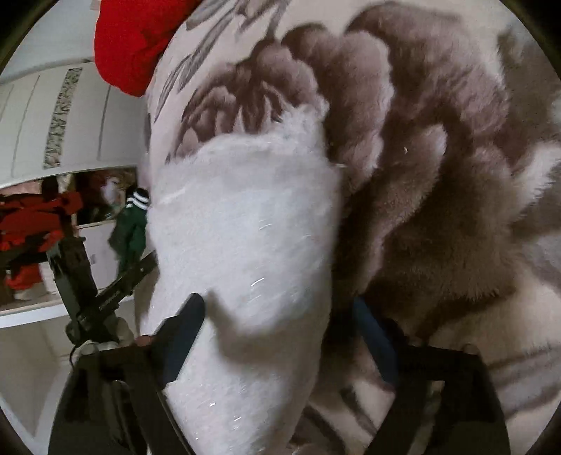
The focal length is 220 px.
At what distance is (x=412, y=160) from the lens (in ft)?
0.329

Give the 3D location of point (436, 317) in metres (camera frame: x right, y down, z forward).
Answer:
(0.092, 0.047, 0.098)

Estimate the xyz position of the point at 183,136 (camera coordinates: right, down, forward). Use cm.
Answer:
(-16.5, -17.6, 31.7)

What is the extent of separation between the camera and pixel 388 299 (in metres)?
0.121

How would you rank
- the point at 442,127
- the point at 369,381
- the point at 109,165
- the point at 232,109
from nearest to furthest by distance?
the point at 442,127, the point at 369,381, the point at 232,109, the point at 109,165

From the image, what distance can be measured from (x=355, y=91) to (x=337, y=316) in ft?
0.531

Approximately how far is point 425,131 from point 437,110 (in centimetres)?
1.6

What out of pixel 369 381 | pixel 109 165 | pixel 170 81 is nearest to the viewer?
pixel 369 381

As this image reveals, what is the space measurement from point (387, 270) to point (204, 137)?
0.898 ft

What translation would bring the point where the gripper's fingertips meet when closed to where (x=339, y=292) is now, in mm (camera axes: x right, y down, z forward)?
(41, 2, 18)

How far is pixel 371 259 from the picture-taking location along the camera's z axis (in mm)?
127

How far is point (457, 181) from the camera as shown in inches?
3.28

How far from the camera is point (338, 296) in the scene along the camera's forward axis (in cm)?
14.8

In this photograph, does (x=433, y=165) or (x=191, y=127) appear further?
(x=191, y=127)

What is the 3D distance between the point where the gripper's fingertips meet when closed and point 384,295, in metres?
0.065

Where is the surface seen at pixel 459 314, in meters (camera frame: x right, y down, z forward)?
(0.102, 0.043, 0.086)

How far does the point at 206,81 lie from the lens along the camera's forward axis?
25.9cm

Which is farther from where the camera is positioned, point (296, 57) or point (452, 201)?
point (296, 57)

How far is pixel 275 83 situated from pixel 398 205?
0.516 feet

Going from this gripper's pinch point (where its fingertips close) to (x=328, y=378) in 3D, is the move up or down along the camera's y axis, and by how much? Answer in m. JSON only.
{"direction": "down", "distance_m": 0.085}

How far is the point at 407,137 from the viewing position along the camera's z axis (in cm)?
9.9

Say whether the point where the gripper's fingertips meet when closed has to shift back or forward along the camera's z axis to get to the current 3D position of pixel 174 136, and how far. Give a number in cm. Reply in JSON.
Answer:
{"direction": "forward", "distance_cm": 22.2}

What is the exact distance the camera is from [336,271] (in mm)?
148

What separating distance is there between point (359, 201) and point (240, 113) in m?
0.166

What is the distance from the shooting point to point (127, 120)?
1.024 m

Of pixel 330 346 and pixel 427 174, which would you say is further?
pixel 330 346

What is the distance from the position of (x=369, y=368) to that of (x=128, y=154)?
1.561 m
